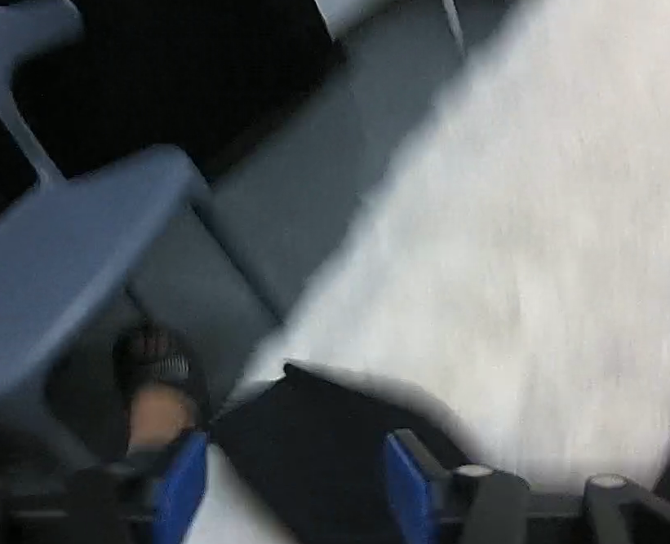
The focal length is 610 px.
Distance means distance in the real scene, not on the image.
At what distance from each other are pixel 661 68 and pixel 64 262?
2.017 ft

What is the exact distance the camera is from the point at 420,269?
1.129ft

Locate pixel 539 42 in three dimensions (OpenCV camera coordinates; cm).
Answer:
(16.9, -18.9, 45.6)

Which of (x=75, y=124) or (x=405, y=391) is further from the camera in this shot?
(x=75, y=124)

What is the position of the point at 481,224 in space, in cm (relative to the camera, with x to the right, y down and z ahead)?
(8.7, -2.8, 35.4)

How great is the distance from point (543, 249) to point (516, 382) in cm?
8.9

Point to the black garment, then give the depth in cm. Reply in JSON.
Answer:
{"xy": [332, 475], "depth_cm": 25.8}

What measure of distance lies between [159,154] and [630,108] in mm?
553

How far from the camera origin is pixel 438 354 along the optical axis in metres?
0.301

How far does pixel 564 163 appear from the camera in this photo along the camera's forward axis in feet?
1.175

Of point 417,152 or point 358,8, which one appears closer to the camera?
point 417,152

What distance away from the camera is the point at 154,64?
4.513 ft

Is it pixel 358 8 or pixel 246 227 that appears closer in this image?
pixel 246 227

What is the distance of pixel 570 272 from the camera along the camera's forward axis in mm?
315

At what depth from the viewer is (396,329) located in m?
0.316

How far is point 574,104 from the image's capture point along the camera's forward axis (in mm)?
386

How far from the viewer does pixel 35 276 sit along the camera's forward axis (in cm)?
64.1

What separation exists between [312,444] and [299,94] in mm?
1548
